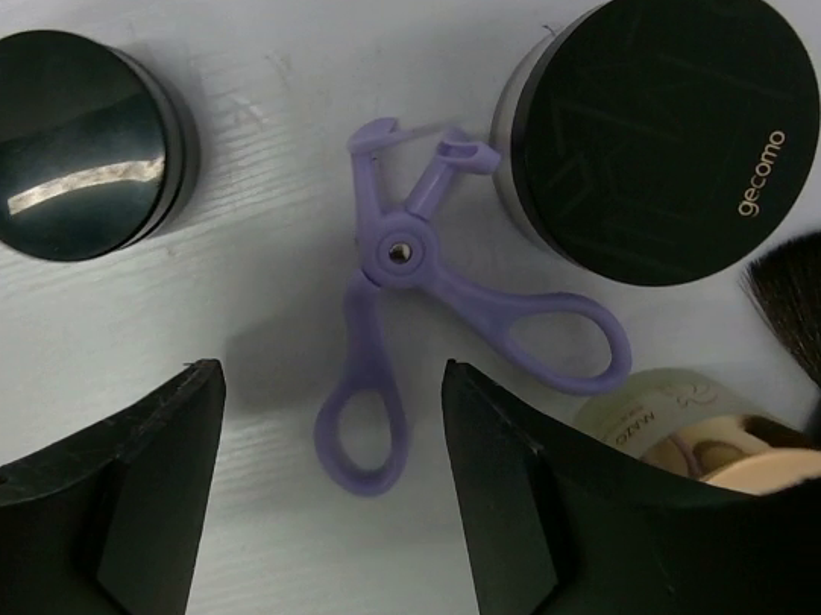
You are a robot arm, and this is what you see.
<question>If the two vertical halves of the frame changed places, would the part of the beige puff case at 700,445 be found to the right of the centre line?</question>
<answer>no</answer>
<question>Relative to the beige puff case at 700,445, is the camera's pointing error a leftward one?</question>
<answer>yes</answer>
